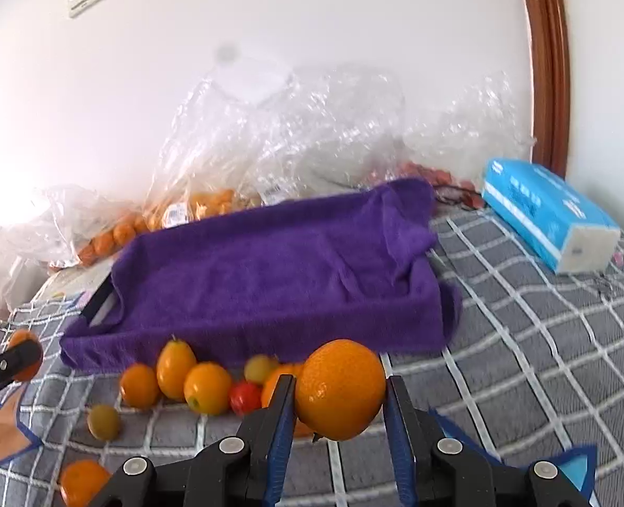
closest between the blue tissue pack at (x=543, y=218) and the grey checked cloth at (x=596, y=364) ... grey checked cloth
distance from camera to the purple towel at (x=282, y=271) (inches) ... 12.3
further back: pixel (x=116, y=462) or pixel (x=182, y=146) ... pixel (x=182, y=146)
